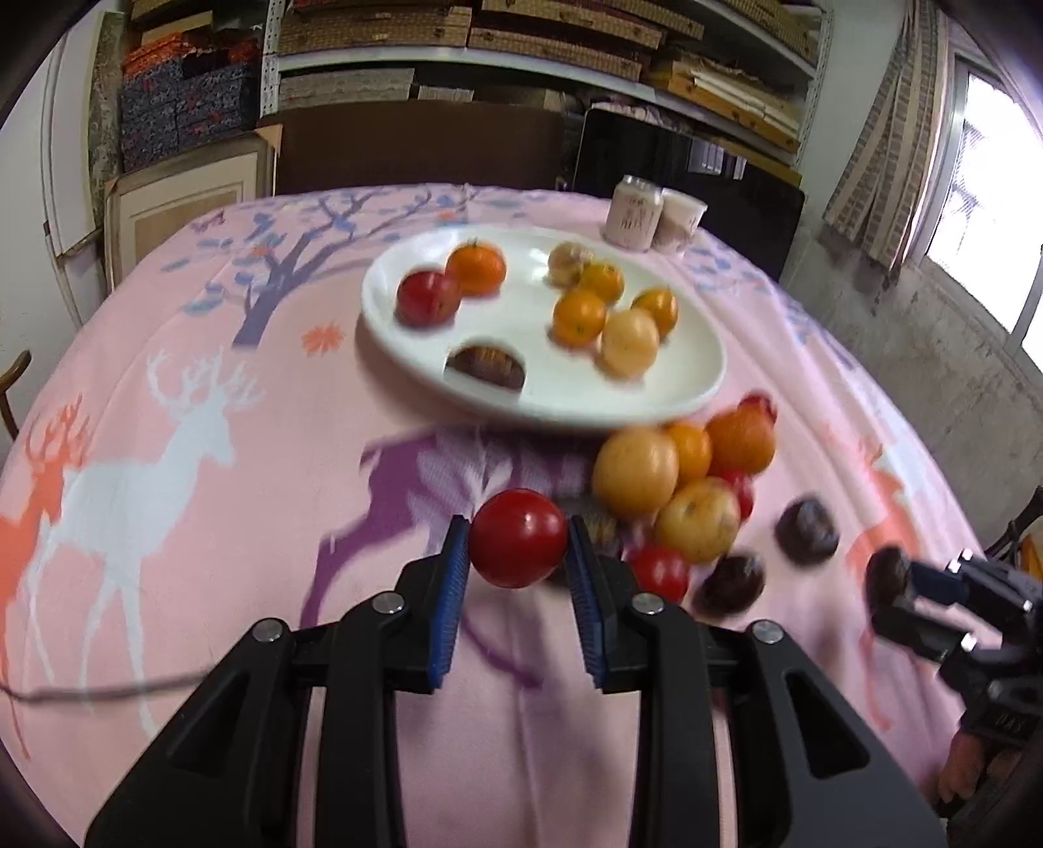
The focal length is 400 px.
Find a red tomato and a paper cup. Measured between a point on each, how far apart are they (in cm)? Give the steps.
Red tomato: pixel (519, 539), depth ≈ 11.0 cm
Paper cup: pixel (682, 222), depth ≈ 44.6 cm
Offset across the image ≈ 37.6 cm
Depth offset = 44.6 - 11.0 = 33.6 cm
Distance = √(offset across the image² + depth offset²) = √(37.6² + 33.6²) = 50.4 cm
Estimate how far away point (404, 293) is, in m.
0.232
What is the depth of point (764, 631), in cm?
6.3
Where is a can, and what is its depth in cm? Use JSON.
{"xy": [633, 212], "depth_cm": 42.8}
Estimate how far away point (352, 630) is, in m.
0.069
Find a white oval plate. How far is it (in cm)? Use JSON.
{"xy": [555, 392], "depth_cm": 23.1}
